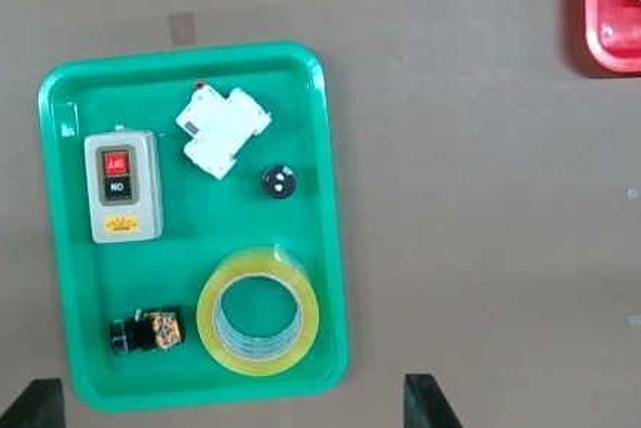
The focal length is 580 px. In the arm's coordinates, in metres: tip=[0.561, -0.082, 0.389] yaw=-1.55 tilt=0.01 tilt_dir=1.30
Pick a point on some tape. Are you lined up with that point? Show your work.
Tape: at (260, 314)
Where the gripper would land: (266, 199)
Gap right in the image ≈ -0.008 m
Gap up in the image ≈ -0.113 m
Image right, in the arm's axes = (cos(yaw), sin(yaw)) = (cos(-1.55), sin(-1.55)) = (0.021, -1.000)
Image up, in the arm's axes = (-sin(yaw), cos(yaw)) = (1.000, 0.021)
Move = gap right × image right + gap up × image up = -0.008 × (0.021, -1.000) + (-0.113) × (1.000, 0.021) = (-0.113, 0.006) m
Target = tip + move = (0.561, -0.082) + (-0.113, 0.006) = (0.448, -0.076) m
Length of the move = √((-0.113)² + 0.006²) = 0.113 m
Lined up (within 0.02 m)? 0.113 ≥ 0.02, so no
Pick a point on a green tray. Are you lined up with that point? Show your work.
Green tray: at (61, 253)
Where the gripper would land: (266, 199)
Gap right in the image ≈ -0.188 m
Gap up in the image ≈ -0.041 m
Image right, in the arm's axes = (cos(yaw), sin(yaw)) = (cos(-1.55), sin(-1.55)) = (0.021, -1.000)
Image up, in the arm's axes = (-sin(yaw), cos(yaw)) = (1.000, 0.021)
Move = gap right × image right + gap up × image up = -0.188 × (0.021, -1.000) + (-0.041) × (1.000, 0.021) = (-0.045, 0.187) m
Target = tip + move = (0.561, -0.082) + (-0.045, 0.187) = (0.516, 0.105) m
Length of the move = √((-0.045)² + 0.187²) = 0.192 m
Lined up (within 0.02 m)? 0.192 ≥ 0.02, so no
